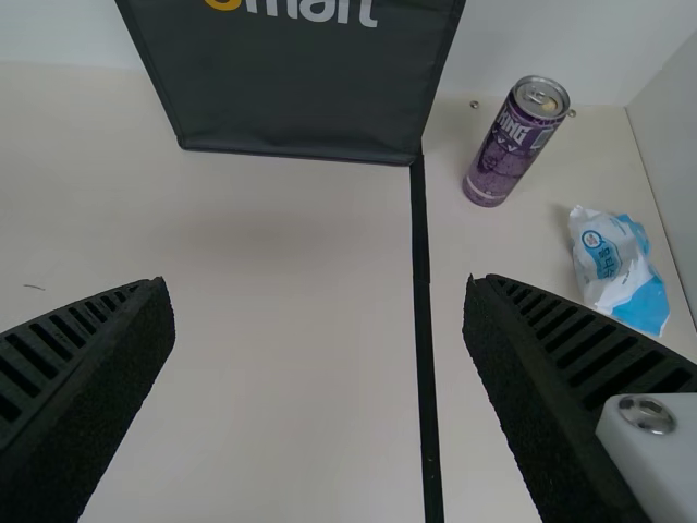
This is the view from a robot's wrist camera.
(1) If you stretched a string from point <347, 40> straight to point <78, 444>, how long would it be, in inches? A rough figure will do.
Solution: 16 inches.
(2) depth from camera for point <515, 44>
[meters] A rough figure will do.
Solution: 0.54 meters.
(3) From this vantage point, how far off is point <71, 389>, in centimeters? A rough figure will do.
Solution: 7 centimeters.
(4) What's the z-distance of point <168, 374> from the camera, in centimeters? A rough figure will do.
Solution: 42 centimeters.
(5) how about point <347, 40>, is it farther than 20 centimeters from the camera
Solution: Yes.
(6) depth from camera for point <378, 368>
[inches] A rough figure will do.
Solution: 17 inches.
